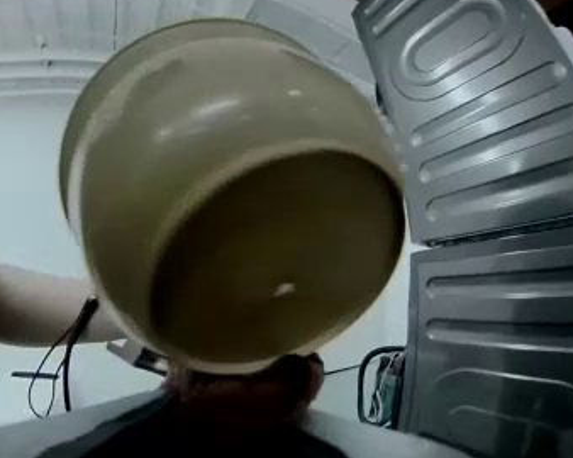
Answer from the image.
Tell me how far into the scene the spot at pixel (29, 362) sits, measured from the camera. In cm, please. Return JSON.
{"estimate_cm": 94.0}

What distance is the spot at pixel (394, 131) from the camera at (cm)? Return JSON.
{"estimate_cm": 73.1}

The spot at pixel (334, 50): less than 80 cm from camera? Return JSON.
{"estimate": false}

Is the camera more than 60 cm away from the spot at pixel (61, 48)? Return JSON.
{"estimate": true}

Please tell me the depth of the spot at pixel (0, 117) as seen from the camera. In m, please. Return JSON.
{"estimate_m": 1.078}

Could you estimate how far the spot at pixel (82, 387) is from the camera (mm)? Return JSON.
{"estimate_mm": 1147}

